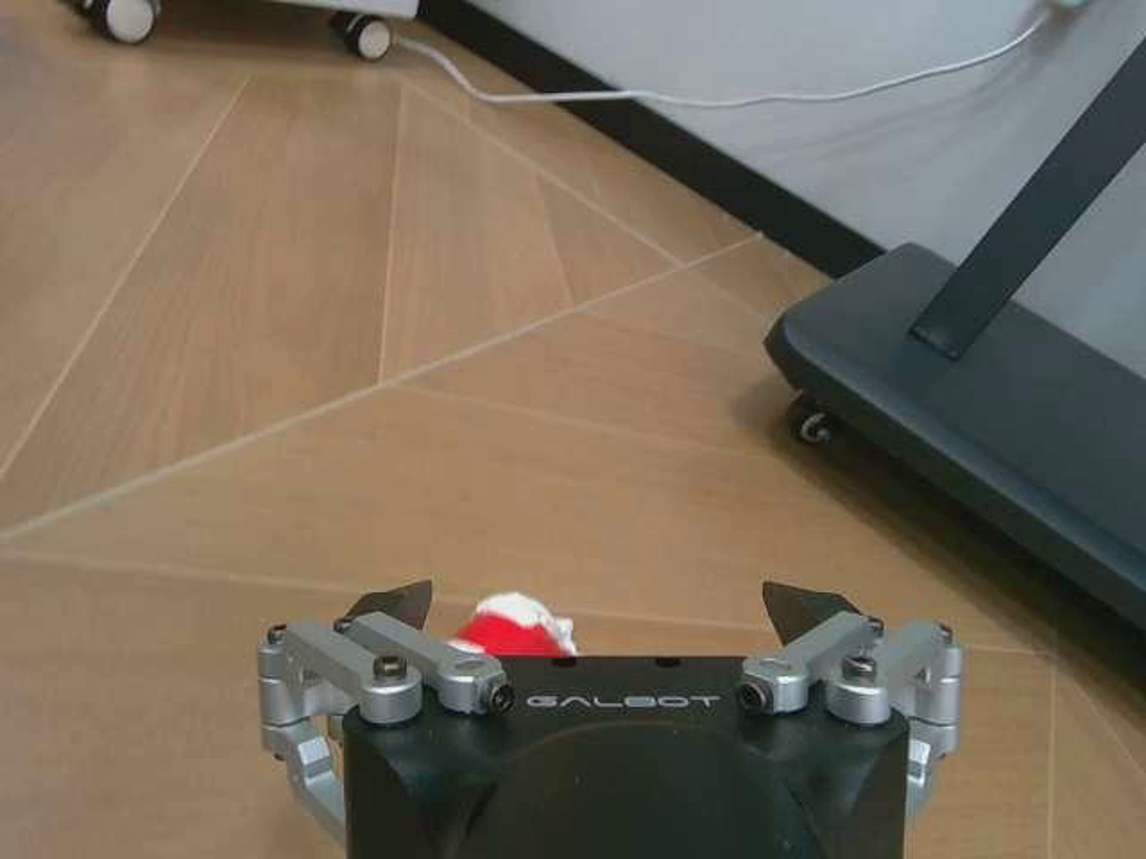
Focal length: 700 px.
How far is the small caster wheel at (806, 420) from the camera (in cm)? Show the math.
Physical span ≈ 3.7 cm
Edges: (792, 406), (827, 441)
Span in the image = √((827 − 792)² + (441 − 406)²) = 49 px
Distance = focal length × physical span / span in the image = 700 × 3.7 / 49 = 52.9 cm
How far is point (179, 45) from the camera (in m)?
0.64
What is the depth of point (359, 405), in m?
0.38
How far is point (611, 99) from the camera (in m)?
0.92
